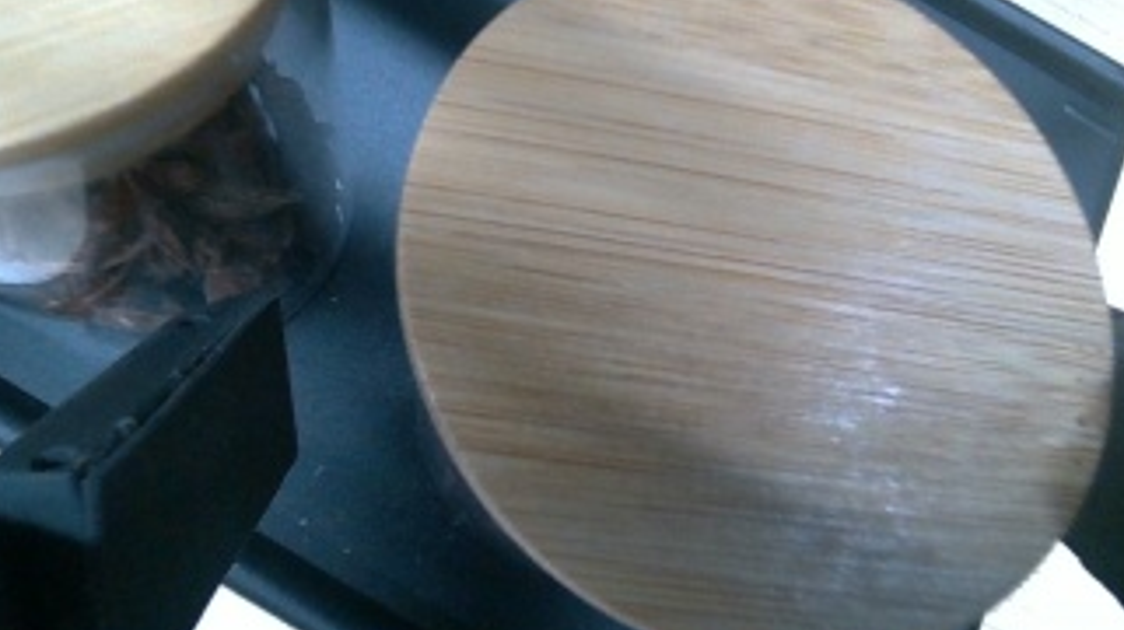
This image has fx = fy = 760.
estimated width of the wooden lid near (758, 320): 0.07 meters.
depth to the wooden lid near (758, 320): 0.07 meters.
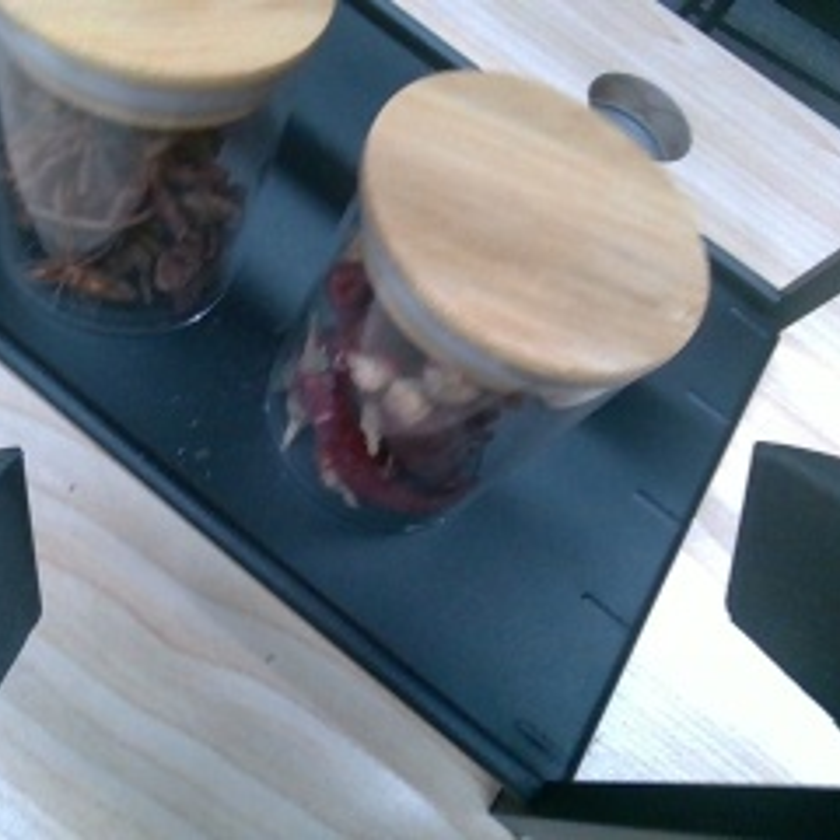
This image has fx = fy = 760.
estimated width of the wood-lidded jar near (509, 295): 0.05 meters.
depth to the wood-lidded jar near (509, 295): 0.12 meters.
